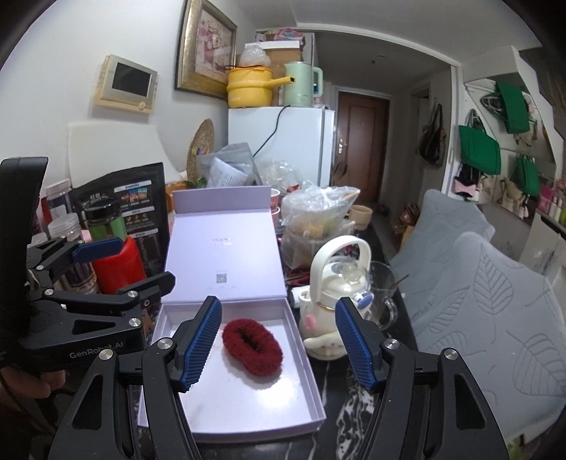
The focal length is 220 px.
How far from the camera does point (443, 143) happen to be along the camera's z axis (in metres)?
1.404

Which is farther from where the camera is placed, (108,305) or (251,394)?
(251,394)

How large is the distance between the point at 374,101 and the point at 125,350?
4.132 m

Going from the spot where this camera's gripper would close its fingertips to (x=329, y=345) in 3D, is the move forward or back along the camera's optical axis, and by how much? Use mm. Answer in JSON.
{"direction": "forward", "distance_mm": 128}

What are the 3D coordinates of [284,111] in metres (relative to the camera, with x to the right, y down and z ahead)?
(0.027, -0.593, 0.867)

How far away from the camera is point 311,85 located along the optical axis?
2.753ft

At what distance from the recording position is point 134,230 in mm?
385

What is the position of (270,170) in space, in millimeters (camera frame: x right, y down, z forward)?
(-30, -248, 732)

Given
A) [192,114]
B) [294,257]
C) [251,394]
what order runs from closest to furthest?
[251,394]
[294,257]
[192,114]

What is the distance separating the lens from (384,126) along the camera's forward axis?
306.9cm

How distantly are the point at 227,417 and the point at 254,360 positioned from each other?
0.309 ft

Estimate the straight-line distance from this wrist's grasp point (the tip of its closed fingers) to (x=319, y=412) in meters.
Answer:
0.183

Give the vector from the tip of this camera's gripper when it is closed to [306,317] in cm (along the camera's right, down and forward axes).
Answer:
(3.6, 6.5, 15.0)

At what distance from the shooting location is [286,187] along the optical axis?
2.470ft

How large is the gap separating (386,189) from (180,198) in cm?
367.9

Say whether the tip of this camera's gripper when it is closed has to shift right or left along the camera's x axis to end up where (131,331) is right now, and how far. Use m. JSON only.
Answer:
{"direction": "left", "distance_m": 0.077}

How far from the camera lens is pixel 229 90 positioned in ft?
2.767

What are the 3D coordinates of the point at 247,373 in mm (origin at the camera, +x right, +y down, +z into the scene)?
(-47, 200, 285)

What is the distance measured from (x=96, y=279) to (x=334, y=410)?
43.0cm

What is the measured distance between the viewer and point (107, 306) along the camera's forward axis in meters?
0.093

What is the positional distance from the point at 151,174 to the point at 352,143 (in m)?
3.709

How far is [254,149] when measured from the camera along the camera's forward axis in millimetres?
970

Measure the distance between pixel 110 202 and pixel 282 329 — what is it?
36.8 cm

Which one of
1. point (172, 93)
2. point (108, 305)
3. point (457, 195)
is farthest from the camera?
point (457, 195)

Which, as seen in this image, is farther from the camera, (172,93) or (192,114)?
(192,114)

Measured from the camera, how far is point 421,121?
2051 mm

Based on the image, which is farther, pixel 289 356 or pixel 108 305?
pixel 289 356
